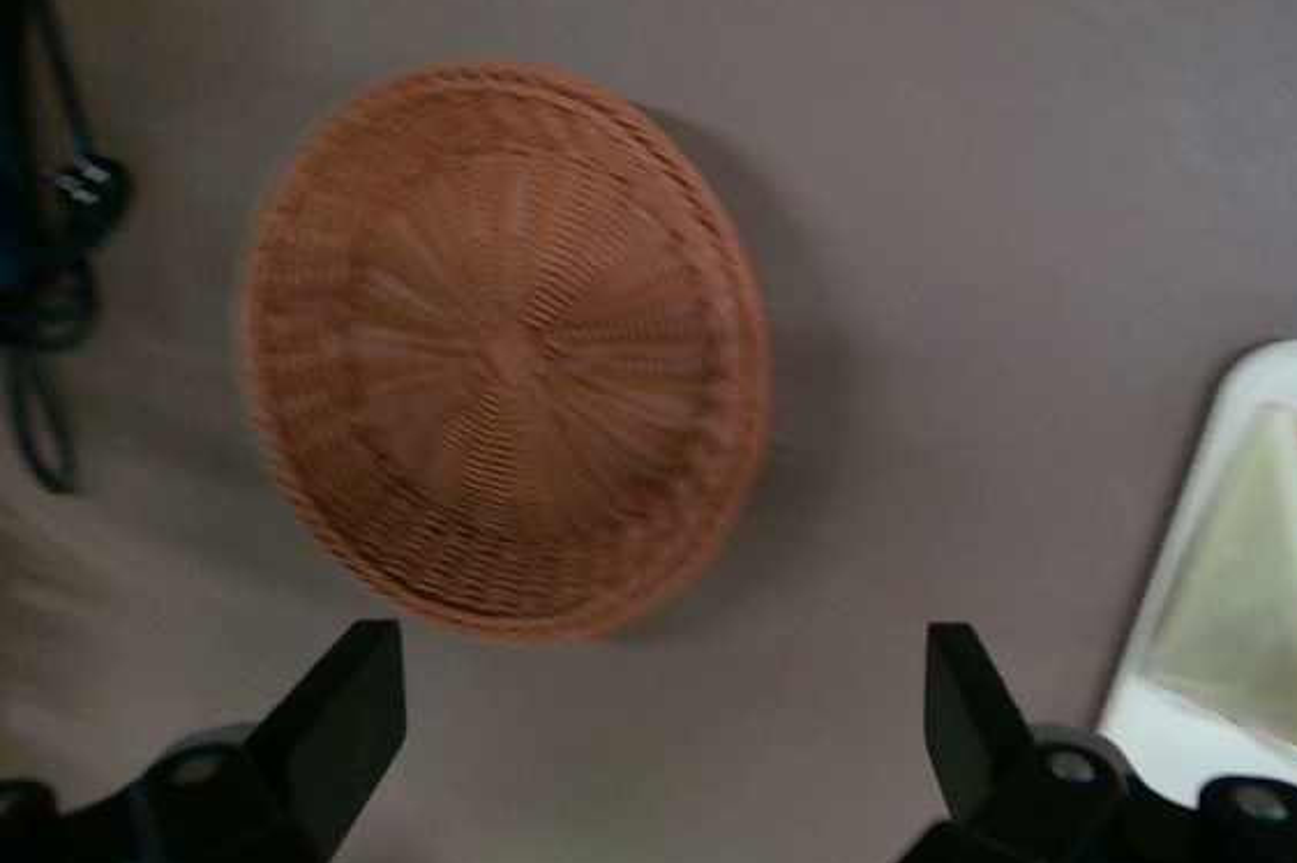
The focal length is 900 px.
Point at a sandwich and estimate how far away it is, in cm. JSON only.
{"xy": [1288, 580], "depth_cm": 40.9}
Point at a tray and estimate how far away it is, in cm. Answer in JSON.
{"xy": [1201, 460], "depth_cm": 41.2}
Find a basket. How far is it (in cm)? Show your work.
Pixel: (497, 344)
Edges: (506, 63), (506, 638)
Apparent size = 638 − 63 = 575 px
Physical size ≈ 28.7 cm
Depth = focal length × physical size ÷ apparent size = 900 × 28.7 ÷ 575 = 44.9 cm
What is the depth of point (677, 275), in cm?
45.5
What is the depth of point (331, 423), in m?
0.504
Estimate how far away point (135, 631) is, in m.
0.607
